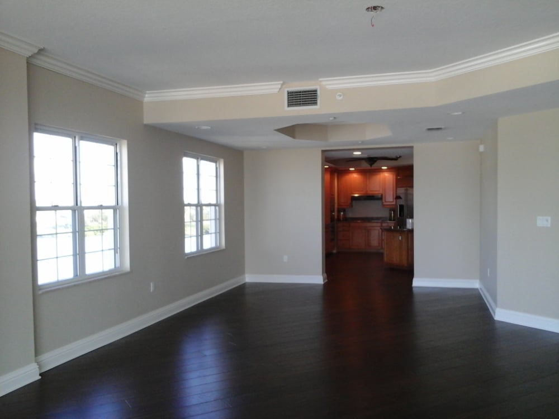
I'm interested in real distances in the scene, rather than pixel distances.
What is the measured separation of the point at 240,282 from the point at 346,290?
186 cm

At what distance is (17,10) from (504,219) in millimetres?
5003

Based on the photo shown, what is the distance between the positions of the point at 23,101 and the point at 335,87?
2.85 metres

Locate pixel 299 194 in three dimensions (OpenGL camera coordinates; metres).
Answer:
(0.35, 0.27, -7.66)

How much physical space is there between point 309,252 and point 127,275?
3.59m

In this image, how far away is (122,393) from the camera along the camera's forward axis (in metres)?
3.27

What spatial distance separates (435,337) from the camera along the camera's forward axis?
14.7 ft

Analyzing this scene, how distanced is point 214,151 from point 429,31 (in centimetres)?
417

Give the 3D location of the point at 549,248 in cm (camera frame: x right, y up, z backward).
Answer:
(289, -41, -470)

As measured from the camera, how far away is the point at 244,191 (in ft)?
26.0

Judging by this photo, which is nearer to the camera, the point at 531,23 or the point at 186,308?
the point at 531,23

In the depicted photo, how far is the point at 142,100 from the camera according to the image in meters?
5.05

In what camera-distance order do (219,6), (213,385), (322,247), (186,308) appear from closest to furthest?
(219,6) → (213,385) → (186,308) → (322,247)

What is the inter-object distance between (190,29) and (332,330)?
332cm

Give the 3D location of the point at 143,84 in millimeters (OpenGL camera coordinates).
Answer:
(-1445, 1332, -4691)

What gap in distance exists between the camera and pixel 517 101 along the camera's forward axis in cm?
422

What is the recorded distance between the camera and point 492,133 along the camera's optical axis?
5.51 metres

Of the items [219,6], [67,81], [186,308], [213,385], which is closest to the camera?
[219,6]

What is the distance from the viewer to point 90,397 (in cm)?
320

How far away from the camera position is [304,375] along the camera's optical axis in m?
3.55

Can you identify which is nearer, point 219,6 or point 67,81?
point 219,6

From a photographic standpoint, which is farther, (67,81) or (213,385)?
(67,81)

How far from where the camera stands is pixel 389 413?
2.90m
